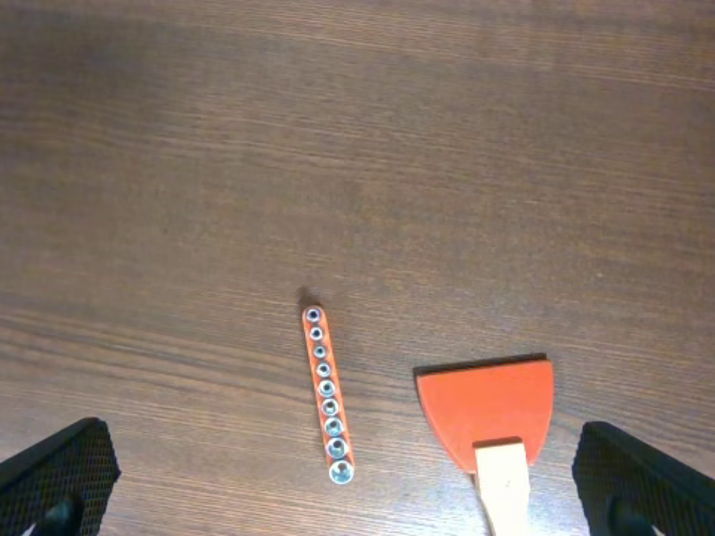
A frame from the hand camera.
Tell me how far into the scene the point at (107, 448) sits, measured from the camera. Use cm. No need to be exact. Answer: Roughly 9 centimeters.
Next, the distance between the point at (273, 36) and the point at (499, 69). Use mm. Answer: I'd say 180 millimeters.
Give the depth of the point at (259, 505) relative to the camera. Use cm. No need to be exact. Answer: 34 centimeters.
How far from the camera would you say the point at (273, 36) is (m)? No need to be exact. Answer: About 0.38 meters from the camera.
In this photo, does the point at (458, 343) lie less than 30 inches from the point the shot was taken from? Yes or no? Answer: yes
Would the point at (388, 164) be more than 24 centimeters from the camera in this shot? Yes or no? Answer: yes
